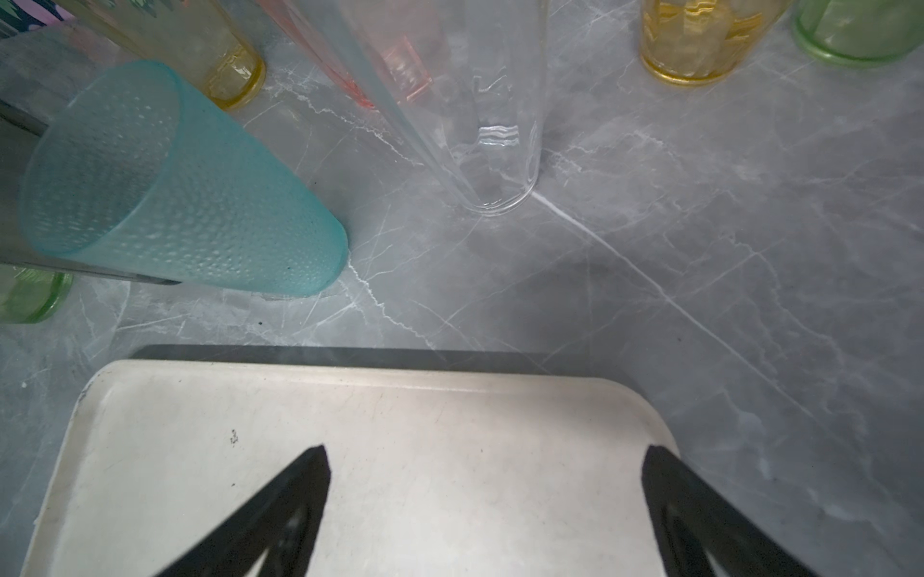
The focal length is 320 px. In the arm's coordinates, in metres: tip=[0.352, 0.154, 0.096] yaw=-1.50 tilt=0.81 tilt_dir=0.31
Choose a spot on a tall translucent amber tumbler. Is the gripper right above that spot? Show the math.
Tall translucent amber tumbler: at (700, 37)
Spot straight below the gripper: (518, 431)
Gap right in the image ≈ 0.108 m
Gap up in the image ≈ 0.185 m
Image right, in the arm's axes = (cos(yaw), sin(yaw)) = (cos(-1.50), sin(-1.50)) = (0.071, -0.997)
Image up, in the arm's axes = (-sin(yaw), cos(yaw)) = (0.997, 0.071)
Move = gap right · image right + gap up · image up = 0.108 · (0.071, -0.997) + 0.185 · (0.997, 0.071) = (0.192, -0.095) m
Target = tip + move = (0.352, 0.154) + (0.192, -0.095) = (0.544, 0.059) m
Length of the move = √(0.192² + (-0.095)²) = 0.214 m
Lined up (within 0.02 m)? 0.214 ≥ 0.02, so no
